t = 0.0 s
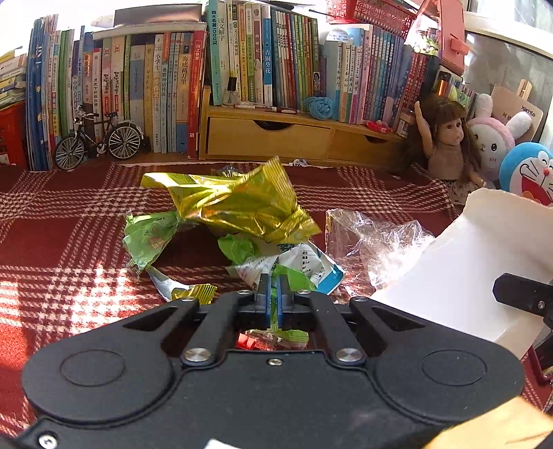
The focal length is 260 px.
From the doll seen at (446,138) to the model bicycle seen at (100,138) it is 68.1 cm.
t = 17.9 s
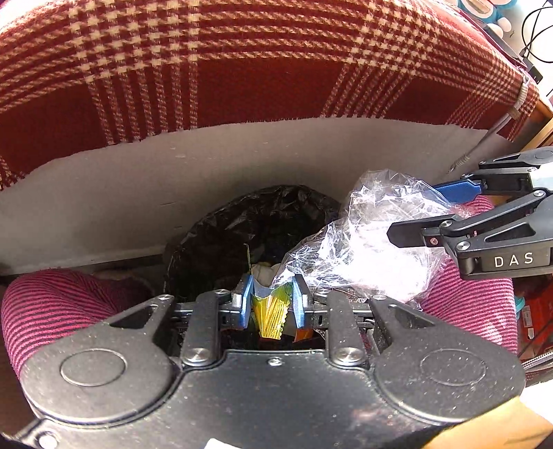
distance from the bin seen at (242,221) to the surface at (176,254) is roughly 9.8 cm
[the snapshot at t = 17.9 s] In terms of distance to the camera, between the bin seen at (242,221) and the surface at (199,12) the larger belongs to the bin seen at (242,221).
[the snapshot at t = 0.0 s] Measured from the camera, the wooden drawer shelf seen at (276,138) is 46.5 cm away.
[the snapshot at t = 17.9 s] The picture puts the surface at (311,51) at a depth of 17.2 cm.
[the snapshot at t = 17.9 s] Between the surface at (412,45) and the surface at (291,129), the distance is 18.6 cm.
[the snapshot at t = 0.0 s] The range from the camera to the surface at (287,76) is 47.0 cm.
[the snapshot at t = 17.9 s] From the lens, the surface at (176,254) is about 28.7 cm away.
